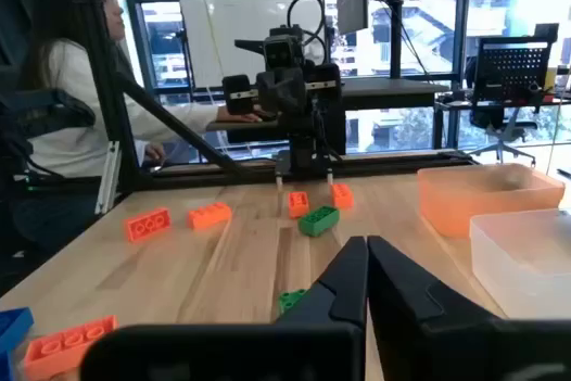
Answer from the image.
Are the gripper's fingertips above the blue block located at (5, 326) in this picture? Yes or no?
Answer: Yes
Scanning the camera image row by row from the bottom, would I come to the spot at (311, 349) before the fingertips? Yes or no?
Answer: Yes
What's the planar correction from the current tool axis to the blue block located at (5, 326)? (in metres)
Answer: Left by 0.315 m and down by 0.176 m
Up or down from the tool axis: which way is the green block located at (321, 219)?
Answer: Down
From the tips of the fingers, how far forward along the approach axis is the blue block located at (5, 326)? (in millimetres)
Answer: Approx. 160 mm
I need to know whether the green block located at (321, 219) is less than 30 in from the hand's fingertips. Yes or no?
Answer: Yes
